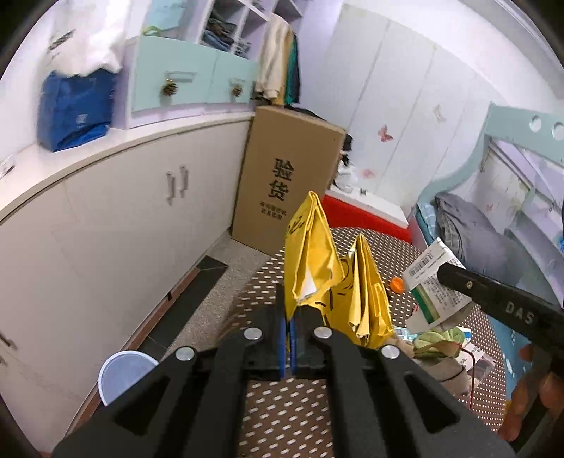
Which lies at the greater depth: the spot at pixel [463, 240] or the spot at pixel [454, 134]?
the spot at pixel [454, 134]

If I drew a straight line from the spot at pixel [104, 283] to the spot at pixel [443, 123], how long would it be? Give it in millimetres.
~2119 mm

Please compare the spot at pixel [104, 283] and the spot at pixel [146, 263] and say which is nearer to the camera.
the spot at pixel [104, 283]

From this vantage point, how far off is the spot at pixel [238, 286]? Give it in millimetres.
~1098 mm

